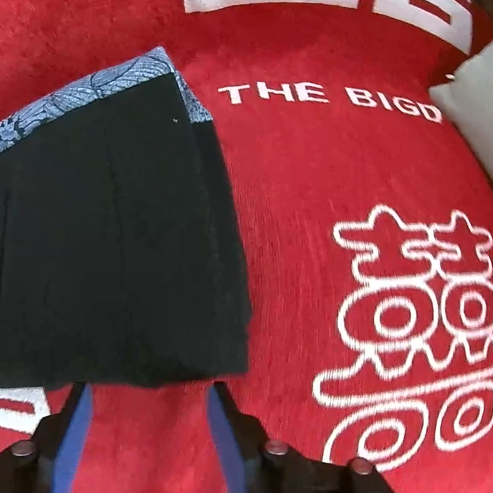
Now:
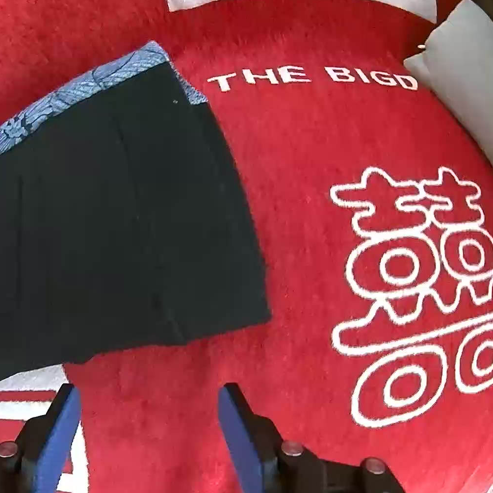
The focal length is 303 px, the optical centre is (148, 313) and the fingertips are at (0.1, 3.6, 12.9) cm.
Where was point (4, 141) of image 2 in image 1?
out of view
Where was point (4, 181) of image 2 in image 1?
out of view
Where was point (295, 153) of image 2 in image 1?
[301, 183]
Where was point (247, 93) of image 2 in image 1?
[259, 109]
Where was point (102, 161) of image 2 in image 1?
[90, 182]
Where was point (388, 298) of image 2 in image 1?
[377, 350]
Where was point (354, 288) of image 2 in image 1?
[344, 336]
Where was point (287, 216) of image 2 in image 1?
[283, 253]
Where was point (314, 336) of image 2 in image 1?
[293, 384]
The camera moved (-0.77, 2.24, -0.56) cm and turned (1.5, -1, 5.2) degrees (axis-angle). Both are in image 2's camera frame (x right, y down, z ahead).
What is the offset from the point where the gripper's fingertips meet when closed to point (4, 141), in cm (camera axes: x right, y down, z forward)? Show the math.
Match in image 1: out of view, so can't triangulate
Depth by eye ≈ 17.9 cm
Right of the camera ≈ -10.7 cm
Down from the camera ≈ -12.8 cm
From the fingertips = (right, down, depth) − fingertips = (-10.7, -12.8, 17.9) − (0.1, 3.6, 12.9) = (-10.8, -16.4, 5.0) cm
Between the fingers? no
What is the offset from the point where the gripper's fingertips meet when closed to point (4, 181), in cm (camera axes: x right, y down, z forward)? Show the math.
Match in image 1: out of view, so can't triangulate
Depth by eye ≈ 17.5 cm
Right of the camera ≈ -9.8 cm
Down from the camera ≈ -9.0 cm
From the fingertips = (right, down, depth) − fingertips = (-9.8, -9.0, 17.5) − (0.1, 3.6, 12.9) = (-9.9, -12.6, 4.6) cm
Between the fingers? no
